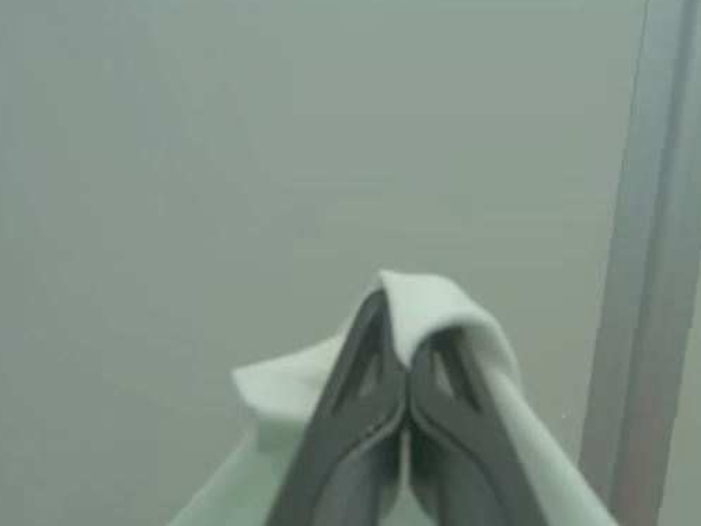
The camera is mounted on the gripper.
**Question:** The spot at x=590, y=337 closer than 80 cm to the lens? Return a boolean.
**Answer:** True

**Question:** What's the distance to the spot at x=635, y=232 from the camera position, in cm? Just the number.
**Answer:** 34.6

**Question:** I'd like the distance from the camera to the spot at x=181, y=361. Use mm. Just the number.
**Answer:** 390

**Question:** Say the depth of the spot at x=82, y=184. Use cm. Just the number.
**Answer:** 37.4

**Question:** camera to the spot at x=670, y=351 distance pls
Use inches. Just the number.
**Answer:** 14.0

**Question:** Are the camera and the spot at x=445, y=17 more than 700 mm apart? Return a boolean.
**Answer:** False

